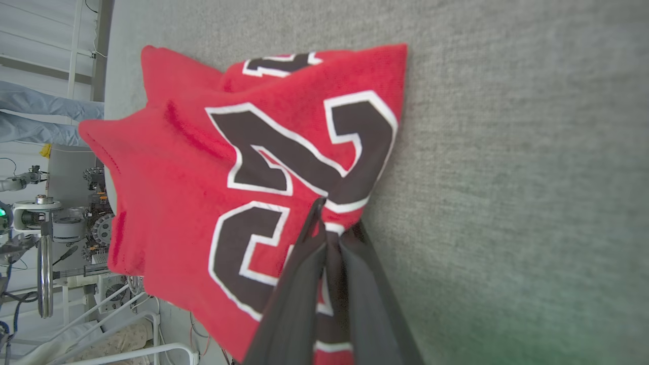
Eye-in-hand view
pixel <417, 67> camera range	2.8 inches.
camera range to pixel <579, 131>	1.9 inches.
deeper object, pixel <352, 215> vs pixel <553, 161>	Pixel <352, 215>.
extra depth of pixel <384, 130> over pixel <554, 46>	0.9 inches.
depth reading for pixel <592, 303>	1.9 inches.
true distance pixel <417, 67> to pixel <592, 303>	2.7 inches.
